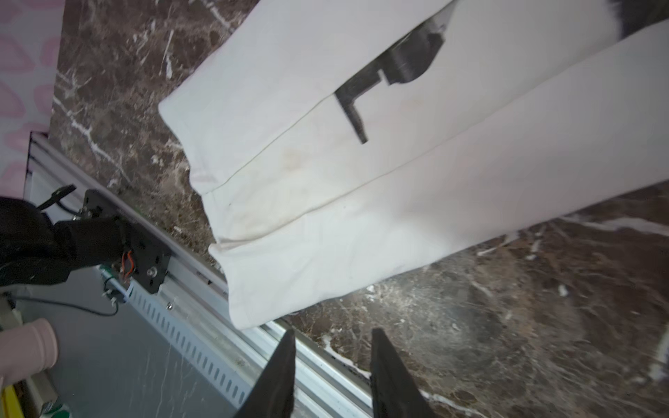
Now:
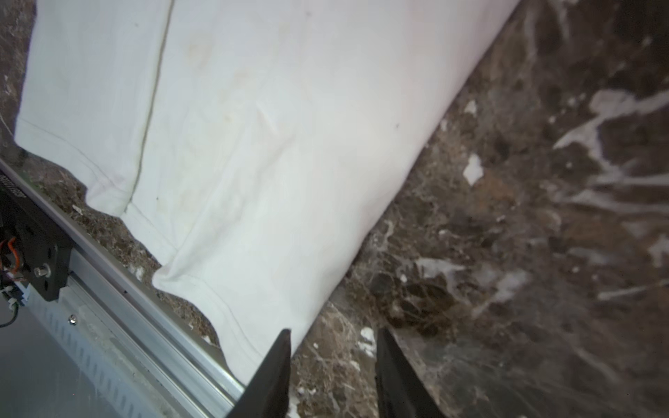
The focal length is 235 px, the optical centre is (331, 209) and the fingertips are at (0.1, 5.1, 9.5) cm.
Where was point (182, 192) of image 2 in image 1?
[244, 212]
